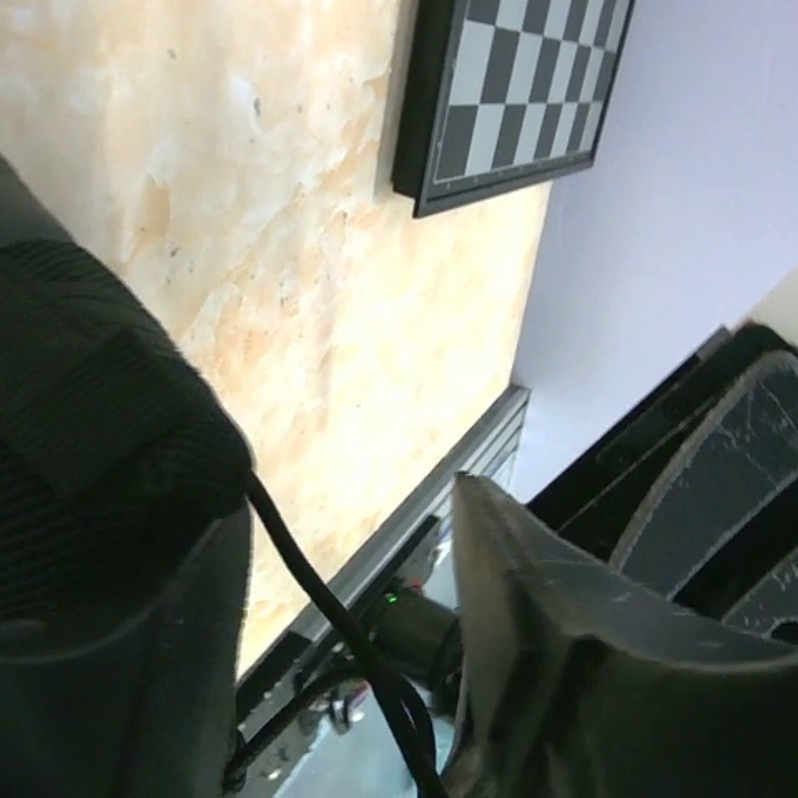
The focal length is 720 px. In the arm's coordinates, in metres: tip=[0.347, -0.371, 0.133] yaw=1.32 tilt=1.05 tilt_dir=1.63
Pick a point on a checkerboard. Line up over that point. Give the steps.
Checkerboard: at (531, 54)
Spot straight below the gripper: (1, 347)
Offset right in the image ≈ 0.323 m
Offset up in the image ≈ 0.036 m
Image right, in the arm's axes = (cos(yaw), sin(yaw)) = (cos(1.32), sin(1.32)) = (0.248, 0.969)
Image up, in the arm's axes = (-sin(yaw), cos(yaw)) = (-0.969, 0.248)
Move = offset right × image right + offset up × image up = 0.323 × (0.248, 0.969) + 0.036 × (-0.969, 0.248) = (0.045, 0.322) m
Target = tip + move = (0.347, -0.371) + (0.045, 0.322) = (0.392, -0.049) m
Distance to move = √(0.045² + 0.322²) = 0.325 m
Lined up before the move (within 0.02 m)? 0.325 ≥ 0.02, so no
